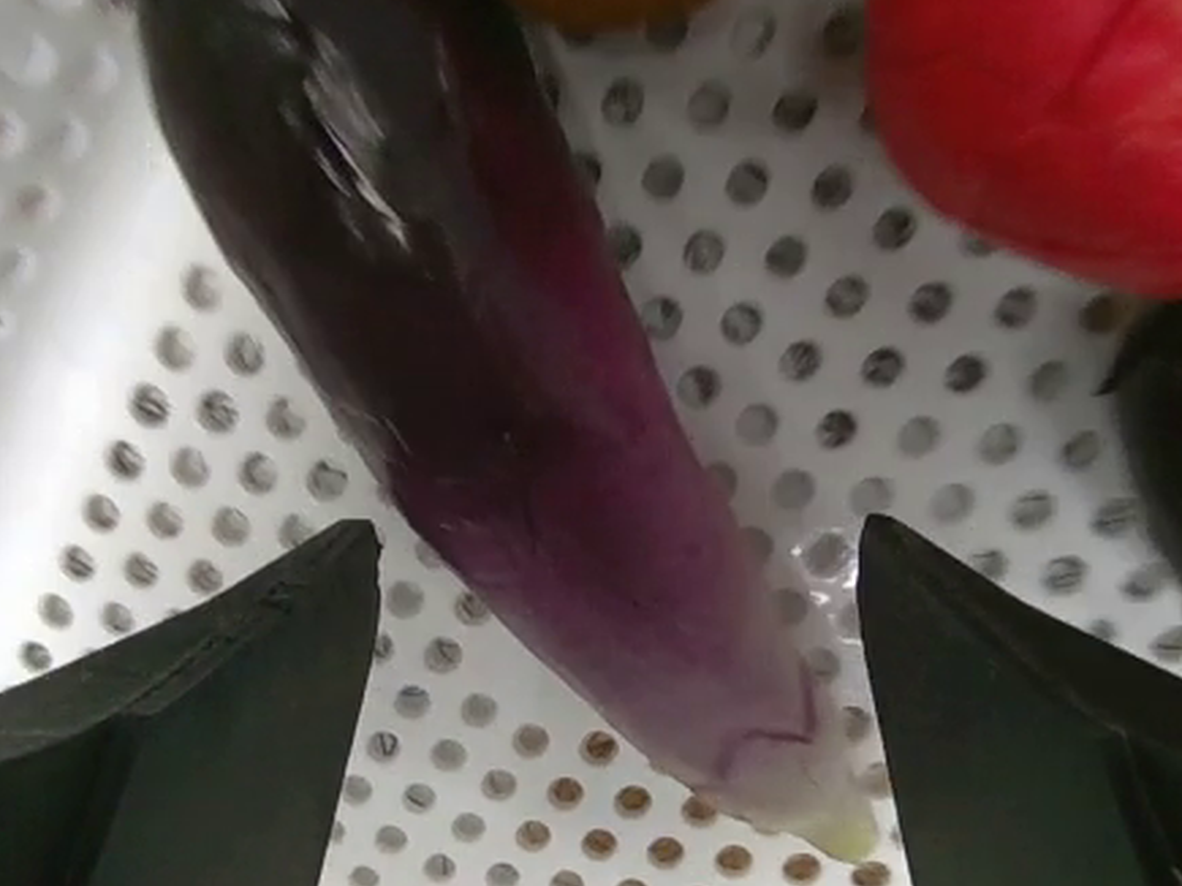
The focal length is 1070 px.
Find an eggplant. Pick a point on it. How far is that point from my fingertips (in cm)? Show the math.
Where the fingertips would meet: pixel (615, 546), depth: about 14.9 cm
Eggplant: pixel (362, 131), depth: about 11.1 cm
Ahead = object depth - fingertip depth = 11.1 - 14.9 = -3.8 cm
Right of the fingertips: about -2.6 cm
Down from the fingertips: about -4.8 cm
Total distance = sqrt(ahead^2 + right^2 + down^2) = sqrt((-3.8)^2 + (-2.6)^2 + (-4.8)^2) = 6.7 cm
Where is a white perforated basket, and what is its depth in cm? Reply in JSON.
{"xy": [36, 430], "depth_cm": 18.0}
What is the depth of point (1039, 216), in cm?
10.2
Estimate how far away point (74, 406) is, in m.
0.18
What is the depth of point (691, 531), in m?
0.14
